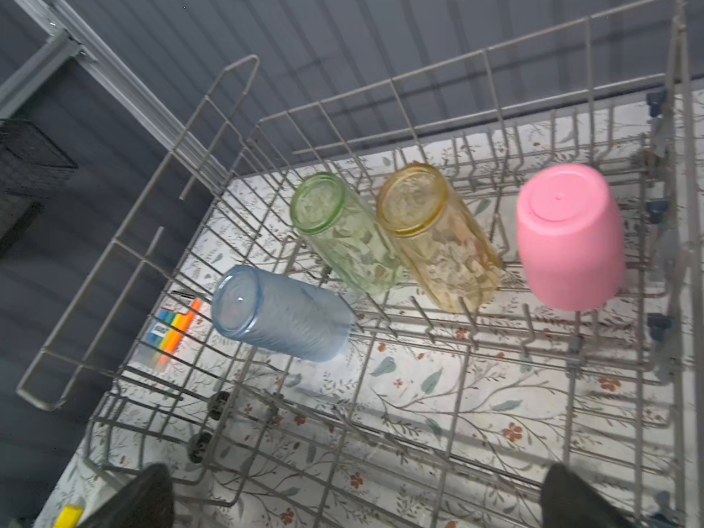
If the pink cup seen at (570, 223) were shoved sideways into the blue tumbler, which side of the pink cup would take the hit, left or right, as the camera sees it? Left.
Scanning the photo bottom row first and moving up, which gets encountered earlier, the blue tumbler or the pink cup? The blue tumbler.
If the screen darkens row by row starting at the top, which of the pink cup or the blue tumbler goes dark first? The pink cup.
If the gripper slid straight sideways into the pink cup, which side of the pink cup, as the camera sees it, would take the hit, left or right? Left.
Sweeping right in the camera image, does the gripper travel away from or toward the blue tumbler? Away from.
